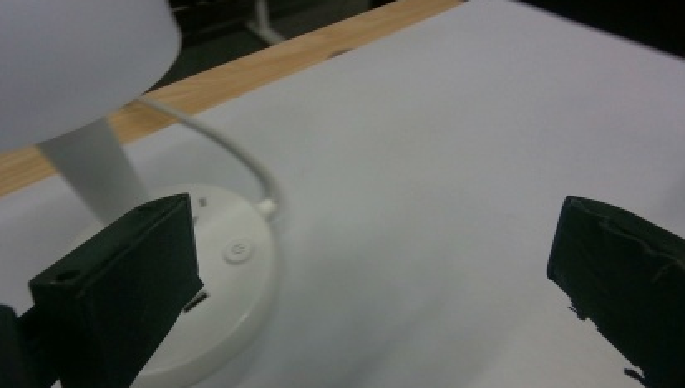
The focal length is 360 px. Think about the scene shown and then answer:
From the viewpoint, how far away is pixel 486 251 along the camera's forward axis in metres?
0.231

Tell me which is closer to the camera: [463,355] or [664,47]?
[463,355]

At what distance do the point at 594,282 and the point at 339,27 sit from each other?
44.0cm

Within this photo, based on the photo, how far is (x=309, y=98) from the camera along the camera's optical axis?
0.335 m

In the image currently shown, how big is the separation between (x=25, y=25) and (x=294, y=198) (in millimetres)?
189

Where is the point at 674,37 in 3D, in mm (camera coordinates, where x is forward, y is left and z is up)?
(451, -412, 195)

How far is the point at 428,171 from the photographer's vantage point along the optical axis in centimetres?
27.7

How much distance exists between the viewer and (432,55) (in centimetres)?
38.9

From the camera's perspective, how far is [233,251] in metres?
0.194

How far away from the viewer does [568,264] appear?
0.082 metres

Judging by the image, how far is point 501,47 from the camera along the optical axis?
40.2 centimetres

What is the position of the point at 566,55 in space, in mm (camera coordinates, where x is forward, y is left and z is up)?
(392, -244, 151)

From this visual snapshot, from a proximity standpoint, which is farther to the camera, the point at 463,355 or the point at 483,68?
the point at 483,68

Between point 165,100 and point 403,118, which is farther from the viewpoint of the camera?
point 165,100

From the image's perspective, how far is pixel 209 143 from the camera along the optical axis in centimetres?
29.4

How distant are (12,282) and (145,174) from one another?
0.102m

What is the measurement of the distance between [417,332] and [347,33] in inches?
14.21
